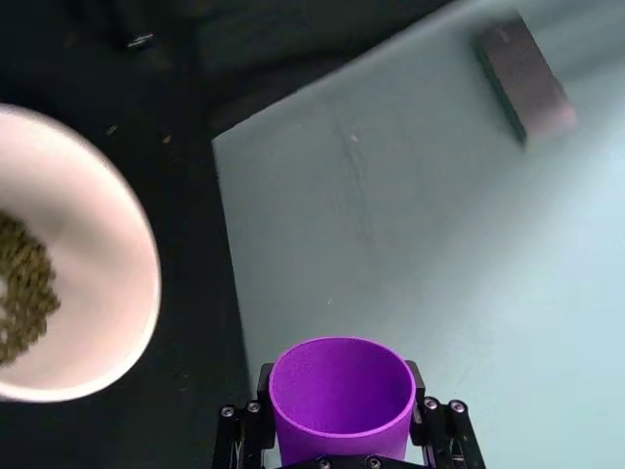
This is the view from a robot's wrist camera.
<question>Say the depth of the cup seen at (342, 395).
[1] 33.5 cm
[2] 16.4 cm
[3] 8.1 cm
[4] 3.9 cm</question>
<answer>2</answer>
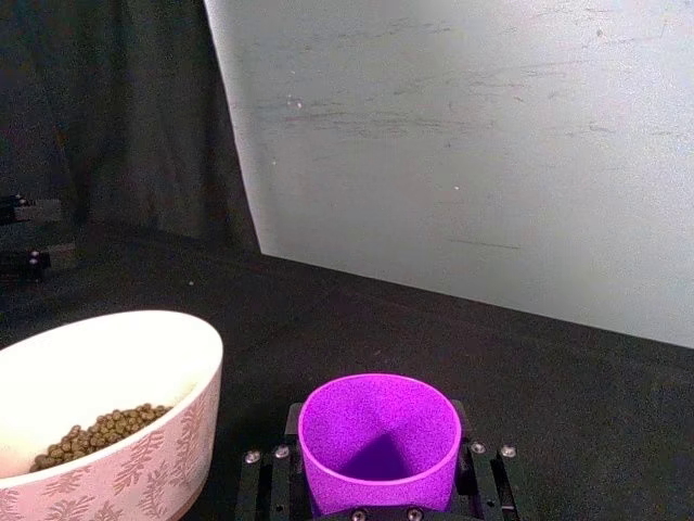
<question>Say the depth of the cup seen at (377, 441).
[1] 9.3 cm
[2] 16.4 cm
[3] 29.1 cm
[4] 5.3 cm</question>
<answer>2</answer>
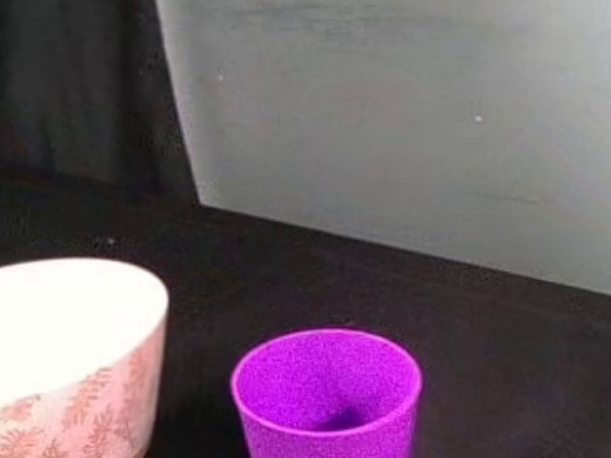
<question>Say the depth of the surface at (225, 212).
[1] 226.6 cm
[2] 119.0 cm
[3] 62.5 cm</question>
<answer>3</answer>
